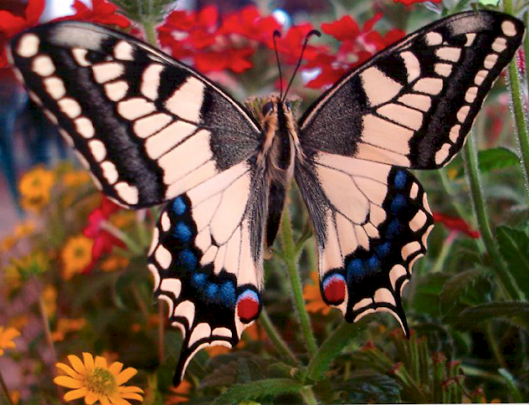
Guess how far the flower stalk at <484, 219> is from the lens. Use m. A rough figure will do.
0.14

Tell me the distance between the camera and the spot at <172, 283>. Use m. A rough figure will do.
0.13

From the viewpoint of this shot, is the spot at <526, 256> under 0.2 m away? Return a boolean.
True

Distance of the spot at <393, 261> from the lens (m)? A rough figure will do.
0.13

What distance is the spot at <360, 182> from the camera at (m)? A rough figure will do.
0.13

